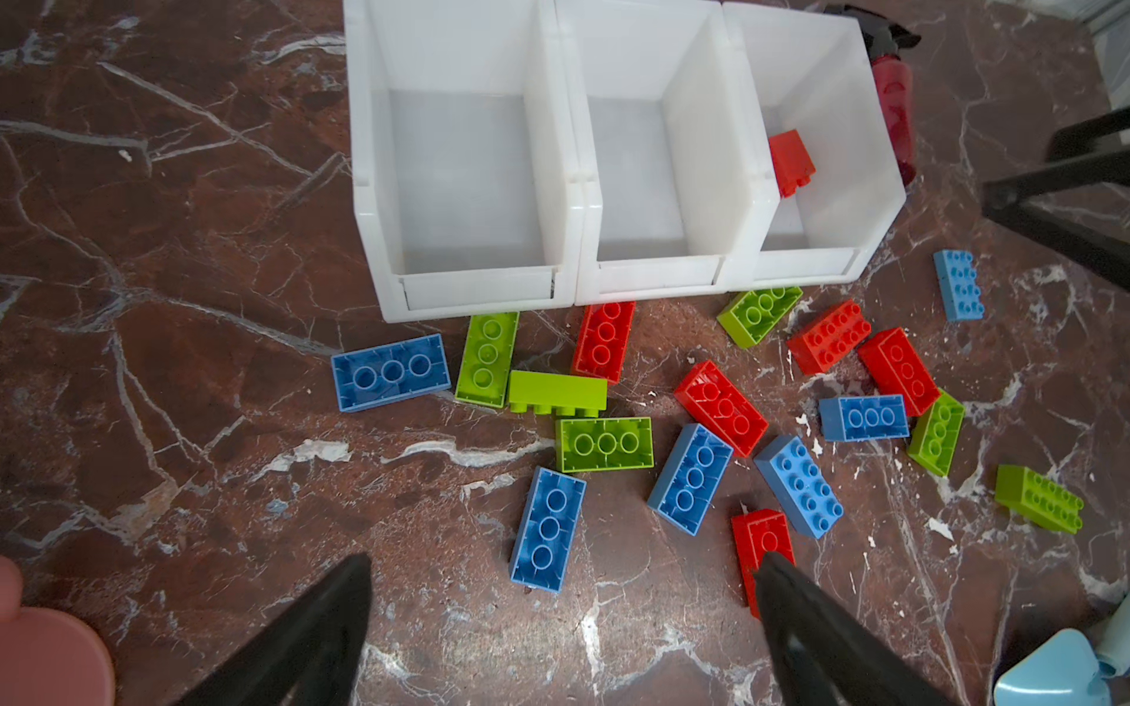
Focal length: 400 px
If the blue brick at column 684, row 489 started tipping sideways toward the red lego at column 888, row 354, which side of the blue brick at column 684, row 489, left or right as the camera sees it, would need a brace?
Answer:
right
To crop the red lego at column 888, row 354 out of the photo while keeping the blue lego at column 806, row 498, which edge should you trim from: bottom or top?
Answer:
top
